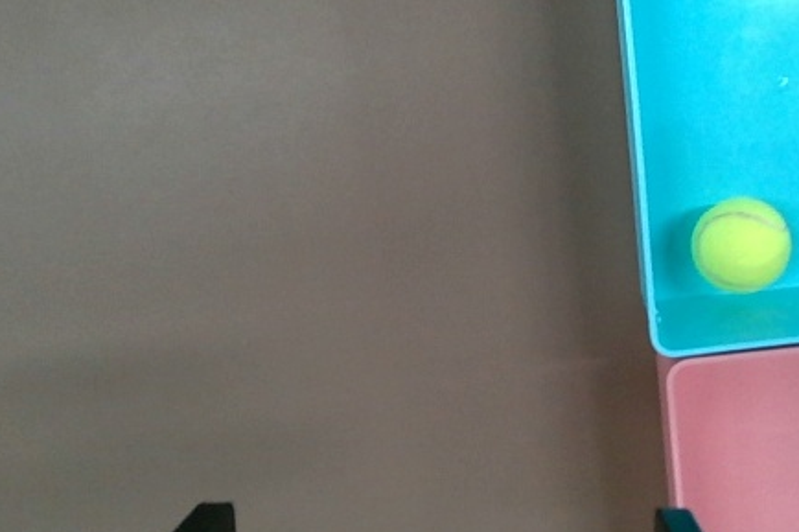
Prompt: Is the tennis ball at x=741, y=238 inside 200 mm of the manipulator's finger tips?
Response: no

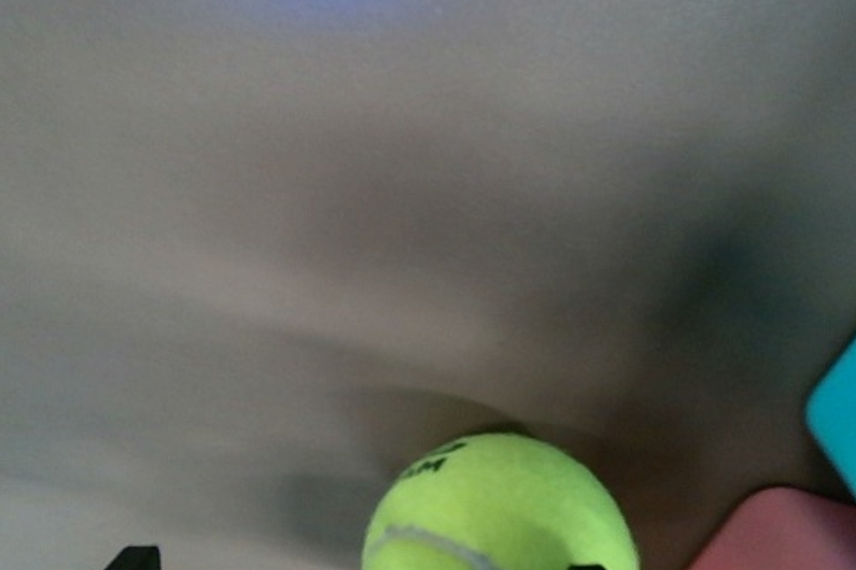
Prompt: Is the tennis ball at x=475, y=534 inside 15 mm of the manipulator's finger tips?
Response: no

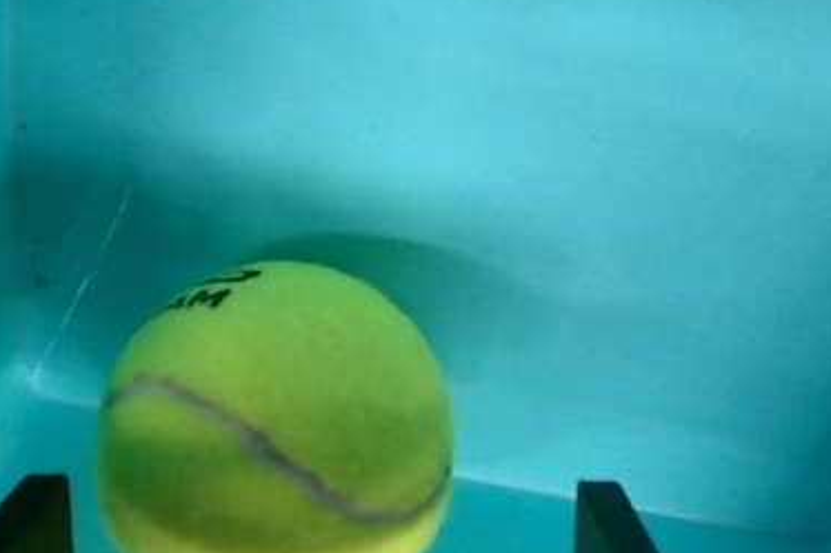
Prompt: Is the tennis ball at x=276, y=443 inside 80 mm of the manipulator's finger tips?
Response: yes

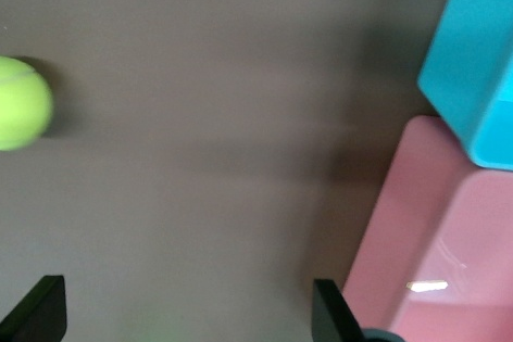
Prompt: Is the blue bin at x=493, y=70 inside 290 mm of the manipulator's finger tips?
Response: yes

